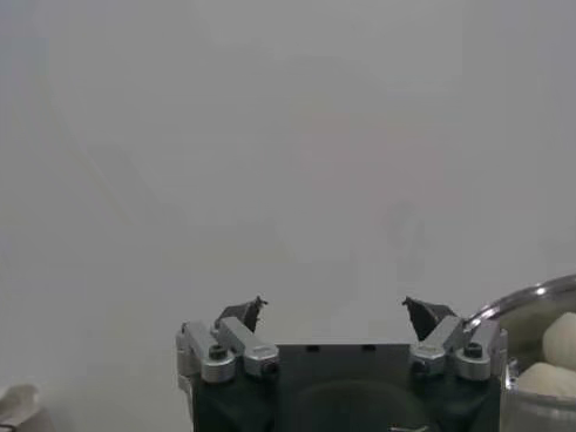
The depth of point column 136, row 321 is 65.8 cm.
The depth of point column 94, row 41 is 66.2 cm.
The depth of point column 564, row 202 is 61.8 cm.
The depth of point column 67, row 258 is 66.4 cm.
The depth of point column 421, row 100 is 63.2 cm.
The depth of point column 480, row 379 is 14.6 cm.
